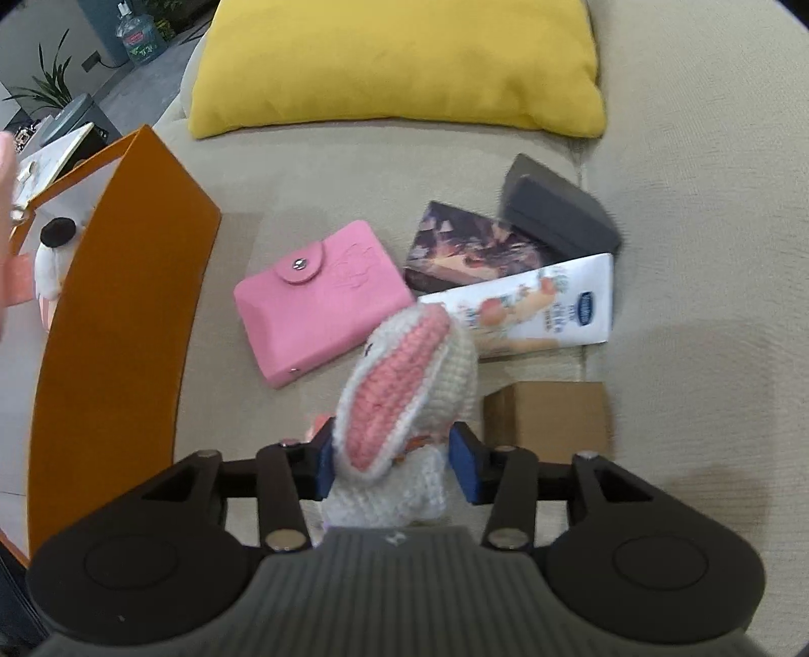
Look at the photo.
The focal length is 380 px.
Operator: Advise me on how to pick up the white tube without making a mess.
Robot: Check that its cap is closed and grip it gently so the contents aren't squeezed out.
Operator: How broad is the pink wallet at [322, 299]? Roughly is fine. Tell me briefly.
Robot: The pink wallet at [322, 299] is approximately 4 inches in width.
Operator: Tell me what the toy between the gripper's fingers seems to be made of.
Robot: It seems to be made of crocheted yarn.
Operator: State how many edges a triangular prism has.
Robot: A triangular prism has nine edges.
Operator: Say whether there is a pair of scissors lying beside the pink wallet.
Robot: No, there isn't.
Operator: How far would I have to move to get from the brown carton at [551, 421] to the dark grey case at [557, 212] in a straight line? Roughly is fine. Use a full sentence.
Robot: The 3D distance between the brown carton at [551, 421] and the dark grey case at [557, 212] comes to 5 inches.
